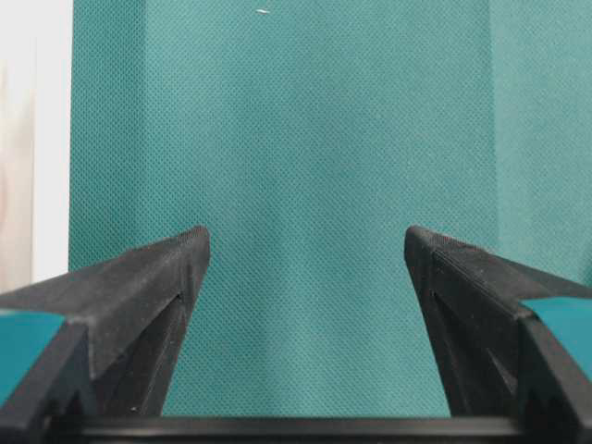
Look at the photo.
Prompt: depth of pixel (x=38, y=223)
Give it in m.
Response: ~0.168 m.

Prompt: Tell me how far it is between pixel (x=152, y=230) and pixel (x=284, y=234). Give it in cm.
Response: ~4.8 cm.

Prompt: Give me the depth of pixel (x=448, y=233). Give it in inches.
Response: ~8.4 in.

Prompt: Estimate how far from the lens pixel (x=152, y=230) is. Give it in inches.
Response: ~8.4 in.

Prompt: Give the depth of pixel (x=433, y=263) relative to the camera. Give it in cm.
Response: ~14.1 cm.

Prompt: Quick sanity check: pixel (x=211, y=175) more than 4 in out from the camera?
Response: Yes.

